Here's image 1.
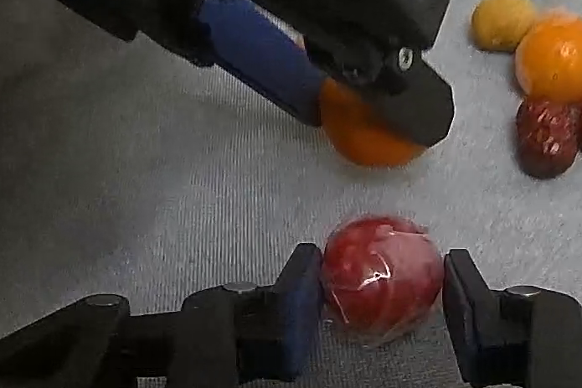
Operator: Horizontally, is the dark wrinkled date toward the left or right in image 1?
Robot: right
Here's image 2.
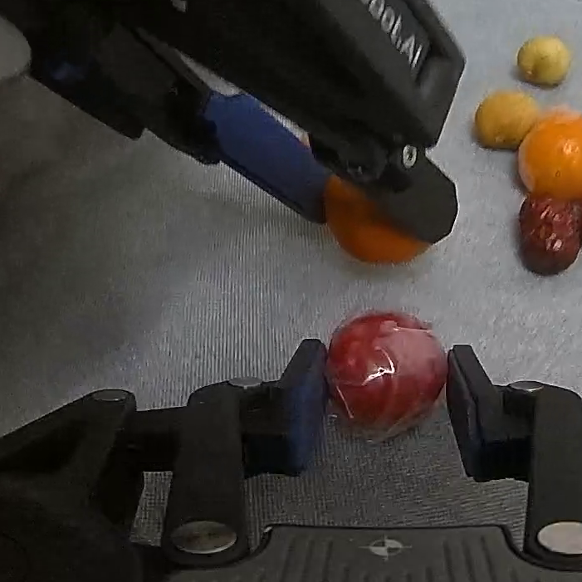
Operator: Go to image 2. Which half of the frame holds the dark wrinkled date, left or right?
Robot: right
